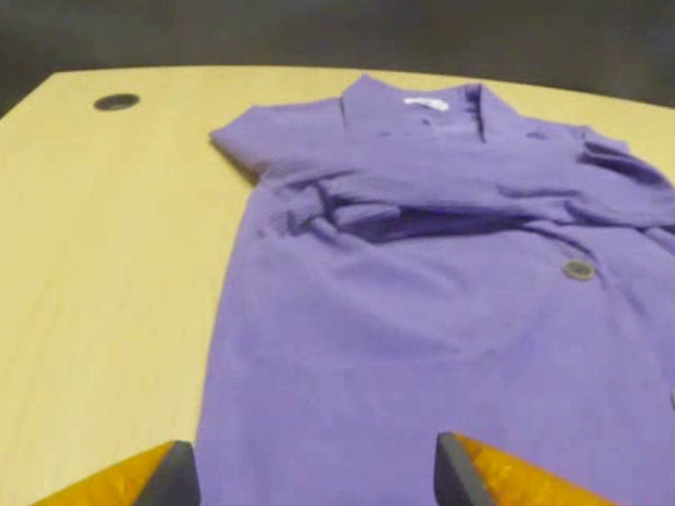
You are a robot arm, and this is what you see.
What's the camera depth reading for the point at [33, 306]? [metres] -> 0.255 meters
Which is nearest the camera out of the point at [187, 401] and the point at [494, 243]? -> the point at [187, 401]
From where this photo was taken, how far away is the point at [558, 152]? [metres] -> 0.426 meters
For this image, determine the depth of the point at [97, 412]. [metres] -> 0.206 meters
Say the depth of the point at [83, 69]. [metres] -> 0.664 meters
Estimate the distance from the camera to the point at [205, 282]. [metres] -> 0.289 meters
